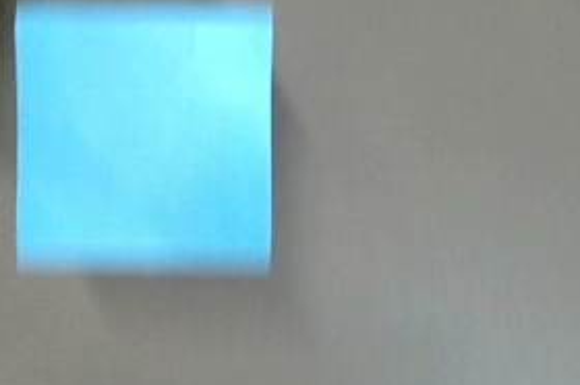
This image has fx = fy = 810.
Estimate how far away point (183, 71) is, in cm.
18.8
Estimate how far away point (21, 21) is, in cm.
18.8
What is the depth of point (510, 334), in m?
0.250
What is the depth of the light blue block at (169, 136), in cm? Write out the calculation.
Physical size ≈ 5.9 cm
Edges: (19, 136), (270, 136)
Size in the image = 270 - 19 = 251 px
Depth = focal length * physical size / size in the image = 810 * 5.9 / 251 = 19.0 cm
